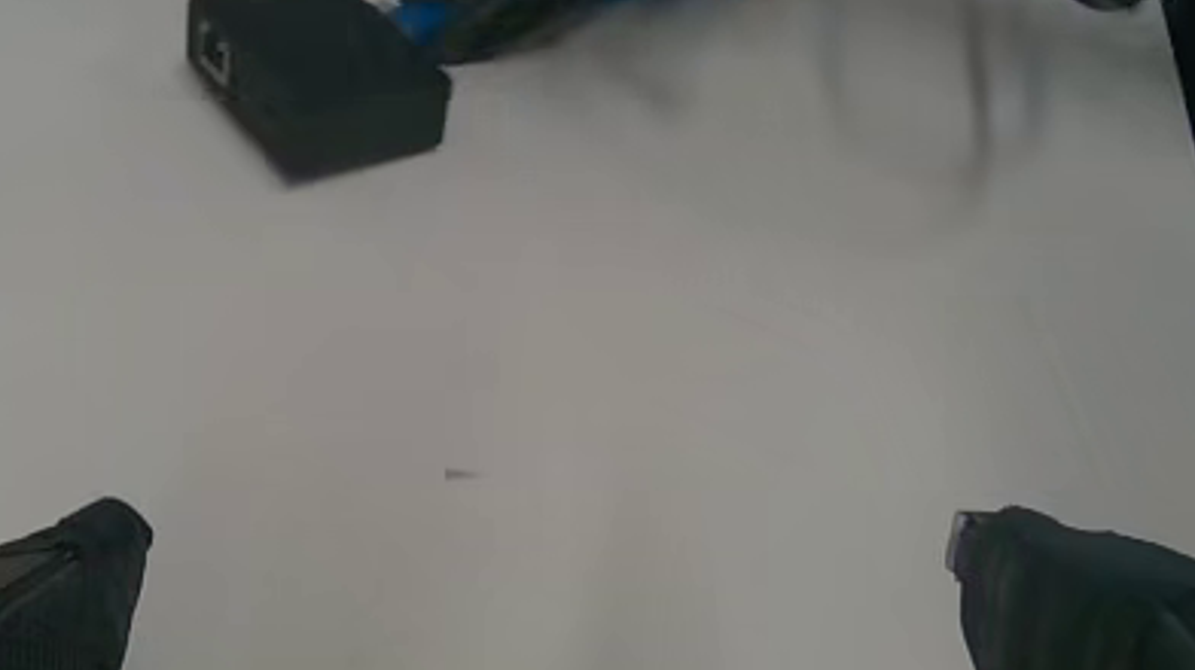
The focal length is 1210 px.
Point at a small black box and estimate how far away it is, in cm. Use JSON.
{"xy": [306, 62], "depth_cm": 27.6}
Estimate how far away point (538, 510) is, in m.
0.216
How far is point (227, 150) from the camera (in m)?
0.280
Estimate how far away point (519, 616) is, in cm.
20.1
